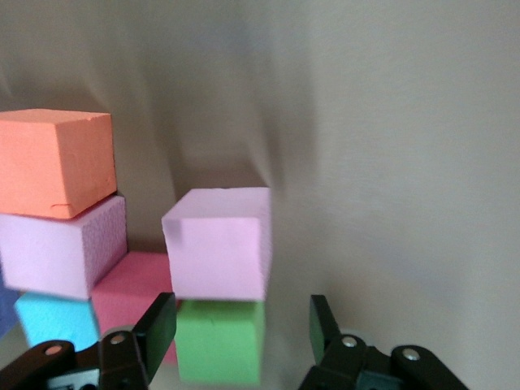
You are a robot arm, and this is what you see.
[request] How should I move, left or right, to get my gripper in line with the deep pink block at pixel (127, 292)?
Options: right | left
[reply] left
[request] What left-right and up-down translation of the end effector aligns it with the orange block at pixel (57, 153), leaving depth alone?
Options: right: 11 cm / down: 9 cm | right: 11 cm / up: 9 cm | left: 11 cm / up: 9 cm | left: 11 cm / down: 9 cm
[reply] left: 11 cm / up: 9 cm
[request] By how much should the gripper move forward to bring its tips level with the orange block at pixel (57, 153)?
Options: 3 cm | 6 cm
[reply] 3 cm
